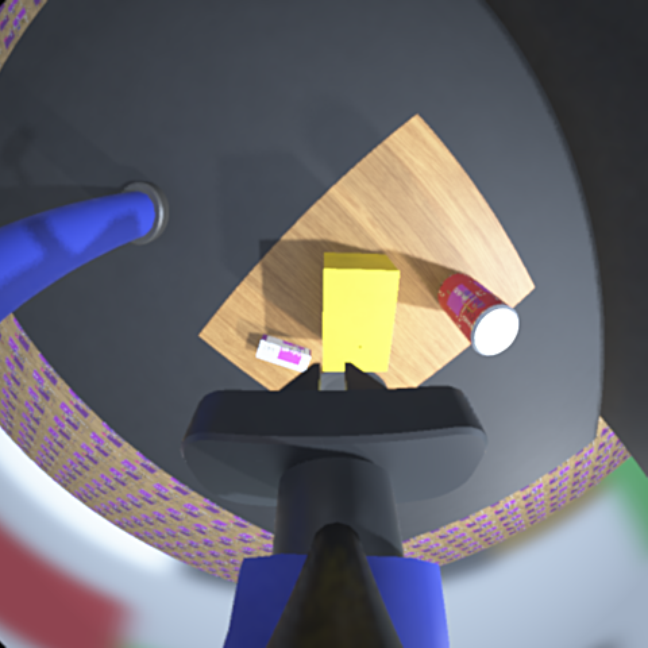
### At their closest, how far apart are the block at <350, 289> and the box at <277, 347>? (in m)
0.024

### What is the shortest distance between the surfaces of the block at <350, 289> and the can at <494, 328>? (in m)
0.082

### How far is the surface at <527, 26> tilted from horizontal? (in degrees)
90

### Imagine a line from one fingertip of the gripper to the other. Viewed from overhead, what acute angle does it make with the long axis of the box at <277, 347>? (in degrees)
23

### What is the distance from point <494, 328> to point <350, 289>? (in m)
0.171

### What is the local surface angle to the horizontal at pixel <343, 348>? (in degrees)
0

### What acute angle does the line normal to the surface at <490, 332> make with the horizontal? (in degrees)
90

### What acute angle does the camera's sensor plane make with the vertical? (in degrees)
63

